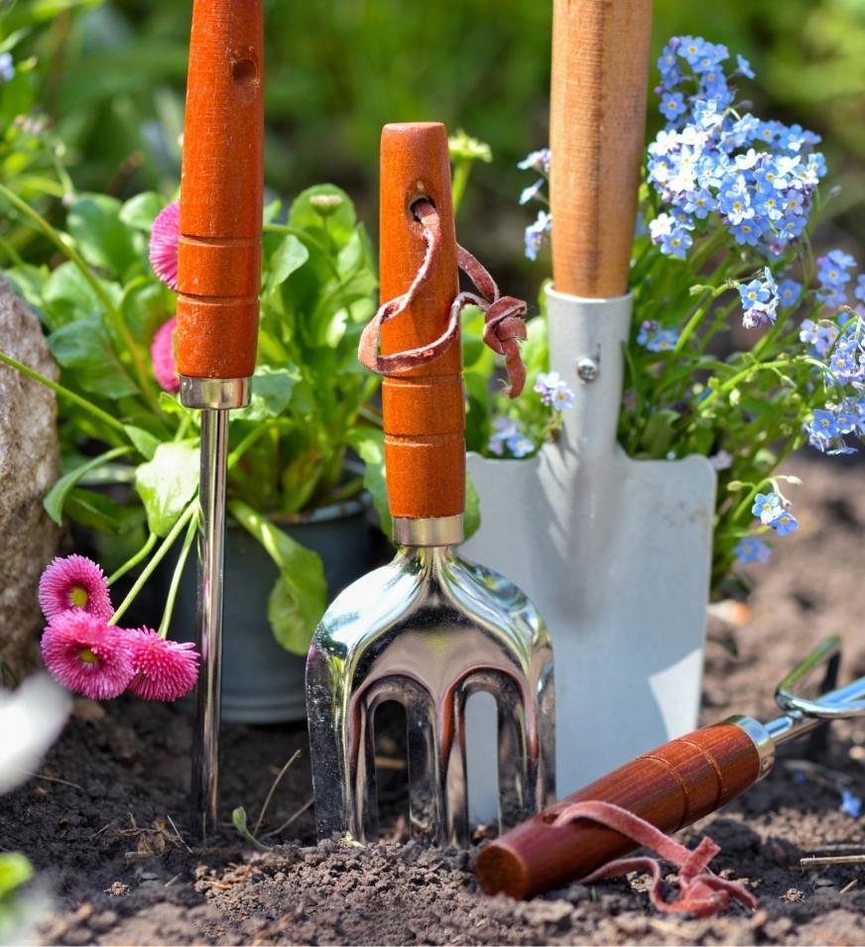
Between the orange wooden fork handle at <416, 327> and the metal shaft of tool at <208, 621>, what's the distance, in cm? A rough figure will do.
approx. 13 centimeters
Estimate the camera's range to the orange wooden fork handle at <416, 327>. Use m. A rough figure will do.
approx. 0.56 meters
